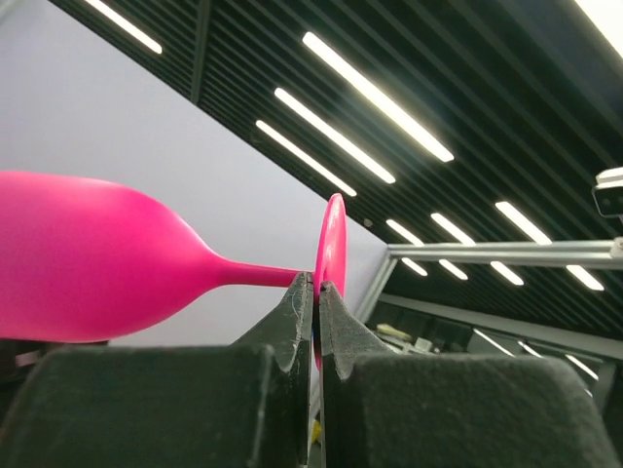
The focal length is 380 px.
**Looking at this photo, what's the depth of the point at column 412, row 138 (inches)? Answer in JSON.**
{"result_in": 101.9}

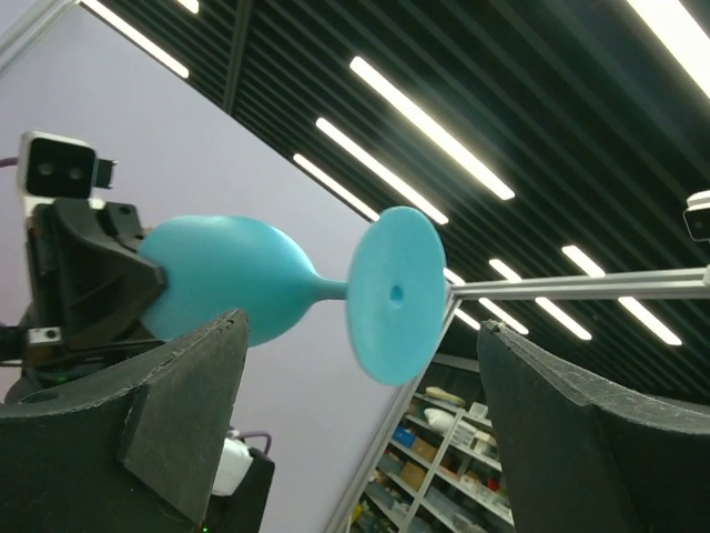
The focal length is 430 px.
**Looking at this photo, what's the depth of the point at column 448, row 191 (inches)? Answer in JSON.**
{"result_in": 108.4}

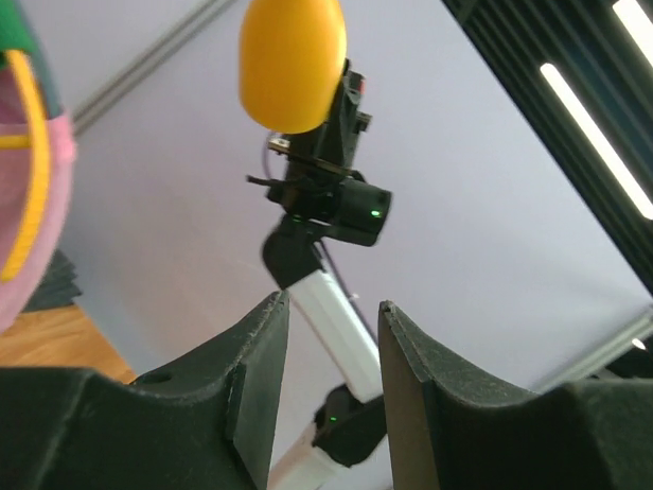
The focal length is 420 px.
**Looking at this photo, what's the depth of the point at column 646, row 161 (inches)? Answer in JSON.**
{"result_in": 92.1}

